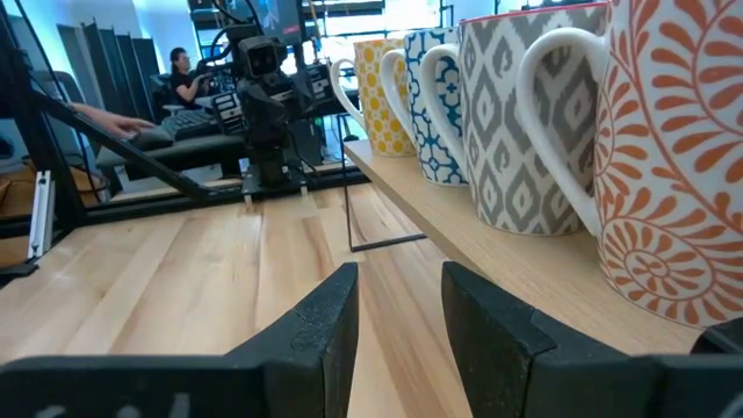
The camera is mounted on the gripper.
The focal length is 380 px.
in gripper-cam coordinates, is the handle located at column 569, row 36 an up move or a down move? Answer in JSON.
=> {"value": "up"}
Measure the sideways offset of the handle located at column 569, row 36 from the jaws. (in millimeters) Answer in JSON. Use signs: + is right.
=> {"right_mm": 63}
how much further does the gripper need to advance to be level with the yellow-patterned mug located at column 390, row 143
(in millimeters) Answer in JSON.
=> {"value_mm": 272}
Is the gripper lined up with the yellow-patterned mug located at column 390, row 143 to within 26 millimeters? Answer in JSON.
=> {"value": true}
